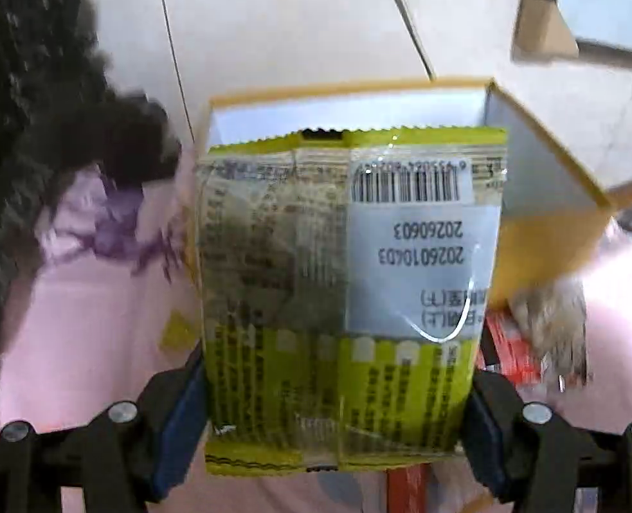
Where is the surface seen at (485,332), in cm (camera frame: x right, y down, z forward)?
(13.8, 6.3, 29.8)

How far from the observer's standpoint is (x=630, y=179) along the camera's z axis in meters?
0.717

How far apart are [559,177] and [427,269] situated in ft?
1.037

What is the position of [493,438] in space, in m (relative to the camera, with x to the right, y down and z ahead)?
(0.037, 0.039, 0.071)

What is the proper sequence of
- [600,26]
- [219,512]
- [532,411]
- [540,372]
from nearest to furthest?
[532,411]
[219,512]
[540,372]
[600,26]

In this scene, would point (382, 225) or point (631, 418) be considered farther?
point (631, 418)

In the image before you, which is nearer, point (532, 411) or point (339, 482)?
point (532, 411)

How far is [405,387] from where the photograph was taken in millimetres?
84

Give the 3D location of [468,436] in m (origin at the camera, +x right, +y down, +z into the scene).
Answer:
(0.036, 0.044, 0.083)

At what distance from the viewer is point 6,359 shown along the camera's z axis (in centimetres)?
28.9

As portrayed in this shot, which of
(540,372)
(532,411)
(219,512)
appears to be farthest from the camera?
(540,372)

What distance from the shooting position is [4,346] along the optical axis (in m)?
0.297

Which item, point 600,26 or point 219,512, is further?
point 600,26

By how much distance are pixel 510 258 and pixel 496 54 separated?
0.377 metres

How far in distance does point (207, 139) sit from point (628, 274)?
455 mm

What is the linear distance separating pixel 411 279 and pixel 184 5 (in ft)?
1.515

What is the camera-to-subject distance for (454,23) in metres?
0.437

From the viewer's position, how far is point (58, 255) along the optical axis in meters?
0.398

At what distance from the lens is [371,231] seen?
81 millimetres

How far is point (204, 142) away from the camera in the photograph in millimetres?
338

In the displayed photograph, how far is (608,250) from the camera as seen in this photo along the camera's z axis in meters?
0.353

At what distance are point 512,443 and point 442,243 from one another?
0.046 metres
